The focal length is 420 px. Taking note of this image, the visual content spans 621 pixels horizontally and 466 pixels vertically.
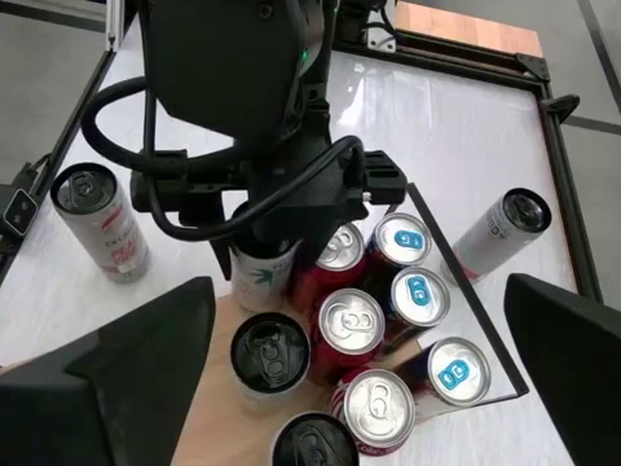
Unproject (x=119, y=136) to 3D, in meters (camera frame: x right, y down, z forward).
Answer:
(-0.265, -0.134, 0.591)

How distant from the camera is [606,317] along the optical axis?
0.083 metres

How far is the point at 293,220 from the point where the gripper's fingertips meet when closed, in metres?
0.126

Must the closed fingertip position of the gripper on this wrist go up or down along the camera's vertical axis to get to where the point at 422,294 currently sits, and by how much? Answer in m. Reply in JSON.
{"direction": "down", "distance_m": 0.032}

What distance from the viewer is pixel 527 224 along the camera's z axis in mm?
425

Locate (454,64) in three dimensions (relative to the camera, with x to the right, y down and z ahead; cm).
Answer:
(26.0, -30.4, 75.4)

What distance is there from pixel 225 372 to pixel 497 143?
557mm

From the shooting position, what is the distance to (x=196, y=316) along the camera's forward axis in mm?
92

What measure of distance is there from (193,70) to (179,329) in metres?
0.116

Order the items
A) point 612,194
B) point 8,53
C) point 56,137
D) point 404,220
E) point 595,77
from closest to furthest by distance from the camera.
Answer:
point 404,220 < point 56,137 < point 8,53 < point 612,194 < point 595,77

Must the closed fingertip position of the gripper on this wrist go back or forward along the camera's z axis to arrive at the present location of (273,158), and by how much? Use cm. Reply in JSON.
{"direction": "forward", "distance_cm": 12.8}

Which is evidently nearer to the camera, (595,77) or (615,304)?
(615,304)

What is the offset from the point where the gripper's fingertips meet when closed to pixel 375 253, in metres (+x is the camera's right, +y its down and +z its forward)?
(0.044, -0.001, 0.256)

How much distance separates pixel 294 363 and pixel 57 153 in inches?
18.37

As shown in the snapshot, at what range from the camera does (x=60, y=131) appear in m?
1.542

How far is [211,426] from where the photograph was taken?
1.300 ft

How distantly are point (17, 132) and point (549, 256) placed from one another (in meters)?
1.709

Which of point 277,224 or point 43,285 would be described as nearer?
point 277,224

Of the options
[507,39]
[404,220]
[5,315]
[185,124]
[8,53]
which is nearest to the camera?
[404,220]

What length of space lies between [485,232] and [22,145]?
1.619 meters

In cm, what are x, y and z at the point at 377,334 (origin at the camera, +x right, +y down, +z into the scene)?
(5.3, 8.0, 33.5)

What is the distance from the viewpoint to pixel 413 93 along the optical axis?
719 millimetres

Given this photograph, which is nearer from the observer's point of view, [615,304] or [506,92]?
[506,92]

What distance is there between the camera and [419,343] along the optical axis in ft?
1.285

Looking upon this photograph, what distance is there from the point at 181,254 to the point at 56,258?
0.142 meters

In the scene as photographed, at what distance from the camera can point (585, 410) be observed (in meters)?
0.081

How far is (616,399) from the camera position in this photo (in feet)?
0.242
